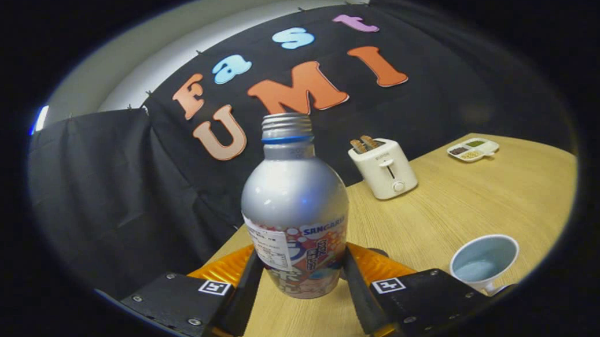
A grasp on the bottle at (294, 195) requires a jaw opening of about 5.8 centimeters.
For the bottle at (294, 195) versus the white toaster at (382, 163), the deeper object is the white toaster.
